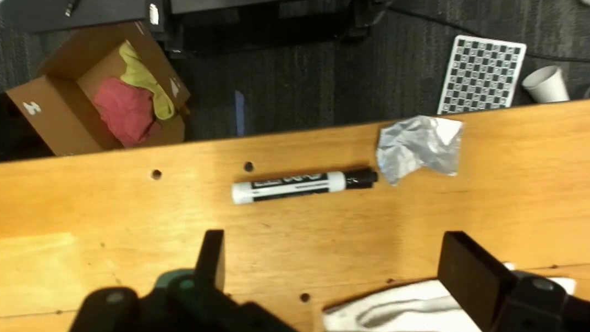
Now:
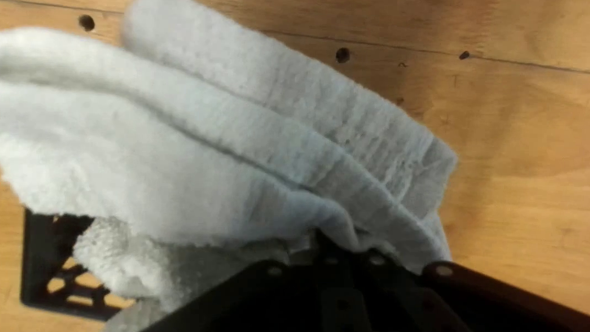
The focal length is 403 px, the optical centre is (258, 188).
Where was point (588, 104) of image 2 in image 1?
hidden
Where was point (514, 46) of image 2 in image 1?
[425, 268]
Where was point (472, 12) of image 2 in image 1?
[387, 255]
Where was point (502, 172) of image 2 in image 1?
out of view
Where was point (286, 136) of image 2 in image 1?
out of view
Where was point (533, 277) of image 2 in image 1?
out of view
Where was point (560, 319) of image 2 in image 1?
on the gripper
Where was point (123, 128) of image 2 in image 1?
out of view
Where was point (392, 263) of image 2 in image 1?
on the gripper
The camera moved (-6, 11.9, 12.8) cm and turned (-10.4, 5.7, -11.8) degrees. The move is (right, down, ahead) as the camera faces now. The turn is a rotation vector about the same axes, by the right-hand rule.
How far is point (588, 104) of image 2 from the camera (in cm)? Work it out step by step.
Same point in image 1: hidden, so can't triangulate
Estimated depth ~ 26.9 cm
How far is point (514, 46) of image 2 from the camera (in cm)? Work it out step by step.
Same point in image 1: (425, 268)
Lens distortion: small
With the camera's turn undone = (425, 268) rotated by (10.4, -5.7, 11.8) degrees = (365, 219)
Disparity in y = 219 - 46 = 173 px
Pixels from centre = 219 - 188 = 31 px
Depth = (focal length * move down - pixels from centre * move ahead) / disparity = (403 * 11.9 - 31 * 12.8) / 173 = (4795.7 - 396.8) / 173 = 4398.9 / 173 = 25.4 cm
